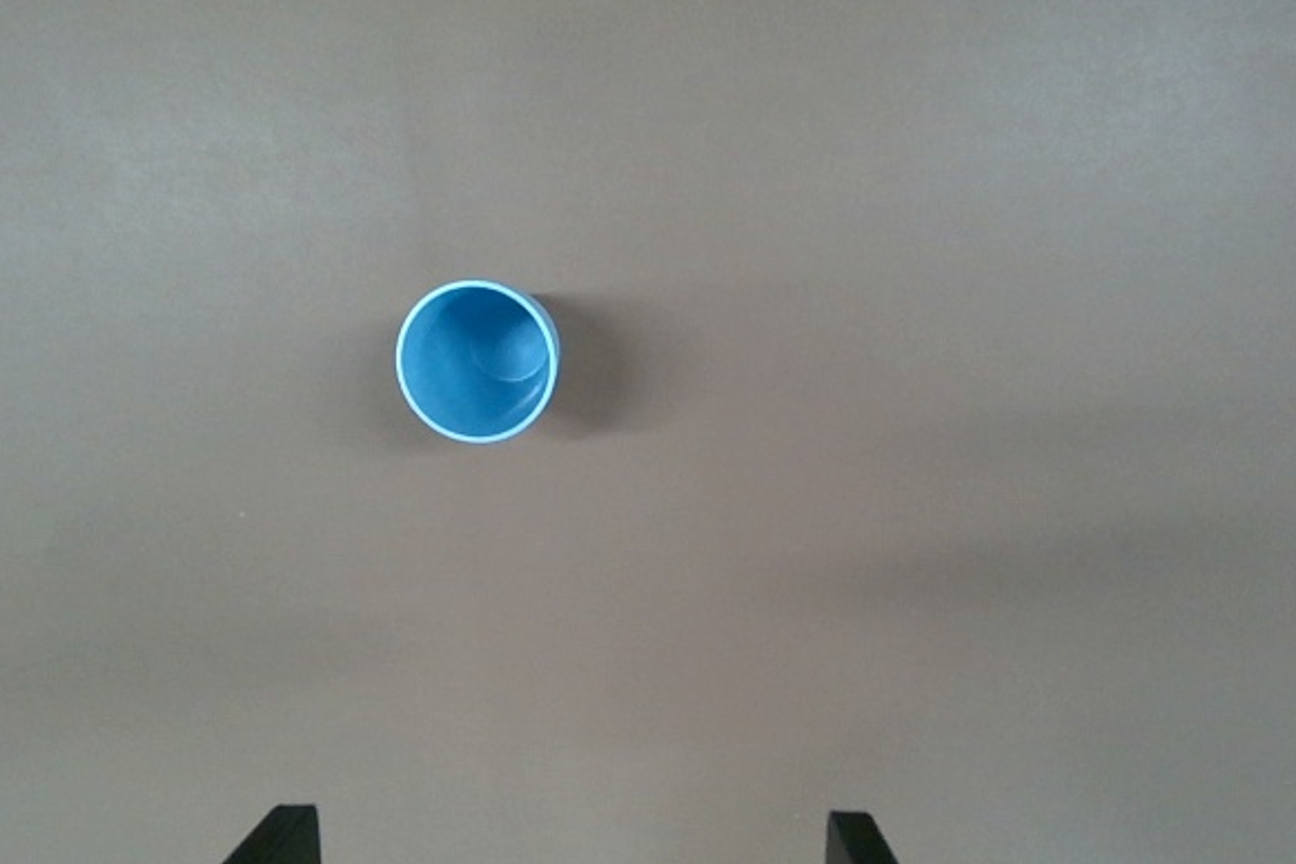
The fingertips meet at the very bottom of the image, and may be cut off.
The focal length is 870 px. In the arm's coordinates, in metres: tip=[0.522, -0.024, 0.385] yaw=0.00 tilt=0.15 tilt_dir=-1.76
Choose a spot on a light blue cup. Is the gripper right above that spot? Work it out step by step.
Light blue cup: pixel (477, 350)
Where the gripper would land: (631, 448)
Gap right in the image ≈ -0.092 m
Gap up in the image ≈ 0.062 m
Image right, in the arm's axes = (cos(yaw), sin(yaw)) = (cos(0.00), sin(0.00)) = (1.000, 0.000)
Image up, in the arm's axes = (-sin(yaw), cos(yaw)) = (0.000, 1.000)
Move = gap right × image right + gap up × image up = -0.092 × (1.000, 0.000) + 0.062 × (0.000, 1.000) = (-0.092, 0.062) m
Goal = tip + move = (0.522, -0.024) + (-0.092, 0.062) = (0.430, 0.038) m
Distance to move = √((-0.092)² + 0.062²) = 0.111 m
Lined up (within 0.02 m)? 0.111 ≥ 0.02, so no
